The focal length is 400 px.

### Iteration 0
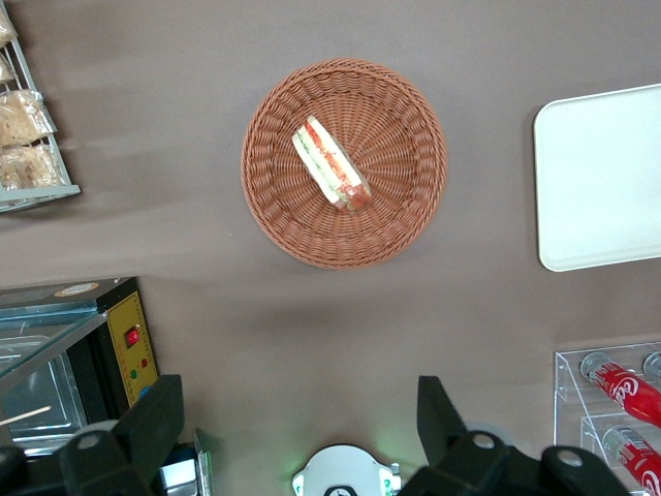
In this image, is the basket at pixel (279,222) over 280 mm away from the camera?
Yes.
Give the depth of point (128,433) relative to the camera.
112 mm.
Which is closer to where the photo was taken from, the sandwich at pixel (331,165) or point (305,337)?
The sandwich at pixel (331,165).

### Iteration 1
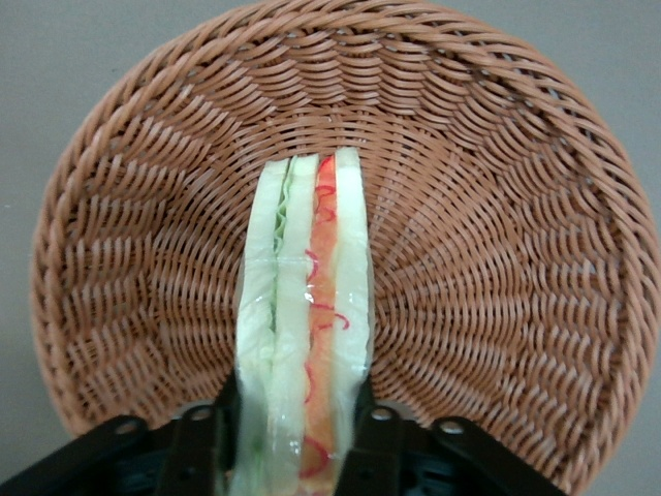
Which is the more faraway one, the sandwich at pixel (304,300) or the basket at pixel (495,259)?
The basket.
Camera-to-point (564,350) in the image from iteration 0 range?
689 mm.
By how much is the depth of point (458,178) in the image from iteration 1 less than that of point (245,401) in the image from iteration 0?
512 mm.
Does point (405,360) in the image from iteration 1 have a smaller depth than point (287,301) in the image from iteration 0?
Yes.
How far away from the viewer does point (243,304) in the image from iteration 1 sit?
148 mm.
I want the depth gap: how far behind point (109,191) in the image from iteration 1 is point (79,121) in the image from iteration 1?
32 mm.
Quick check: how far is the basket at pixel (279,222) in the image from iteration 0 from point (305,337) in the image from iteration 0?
211 mm.
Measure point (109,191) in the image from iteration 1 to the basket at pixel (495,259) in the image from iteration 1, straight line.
201 mm.
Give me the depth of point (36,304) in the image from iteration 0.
567 mm.
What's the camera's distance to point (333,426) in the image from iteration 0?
733 mm.
